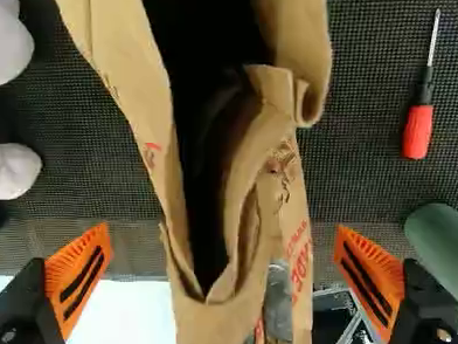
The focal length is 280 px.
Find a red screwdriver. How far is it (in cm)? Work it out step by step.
Position in the image: (418, 126)
Opposite edges: (413, 159), (438, 10)
Size in pixels = sqrt((438 - 413)**2 + (159 - 10)**2) = 151 px
Physical size ~ 16.6 cm
Distance from the camera = focal length * physical size / size in pixels = 280 * 16.6 / 151 = 30.8 cm
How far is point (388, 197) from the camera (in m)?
0.381
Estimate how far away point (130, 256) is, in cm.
44.5
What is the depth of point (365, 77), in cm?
33.2
